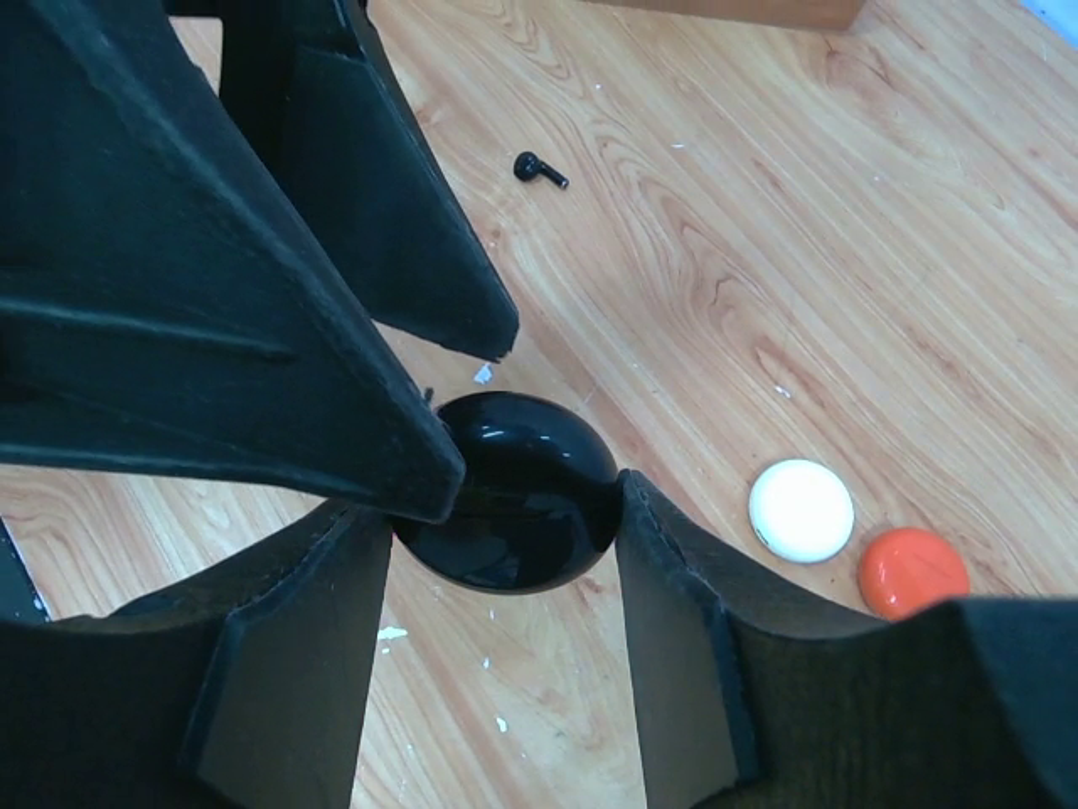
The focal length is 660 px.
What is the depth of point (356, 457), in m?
0.102
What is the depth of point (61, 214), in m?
0.080
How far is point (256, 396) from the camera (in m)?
0.095
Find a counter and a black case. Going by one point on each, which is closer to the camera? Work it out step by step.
Counter: at (809, 253), depth ≈ 38.1 cm
Black case: at (524, 508), depth ≈ 12.6 cm
Compare the depths: 12.6 < 38.1
Answer: black case
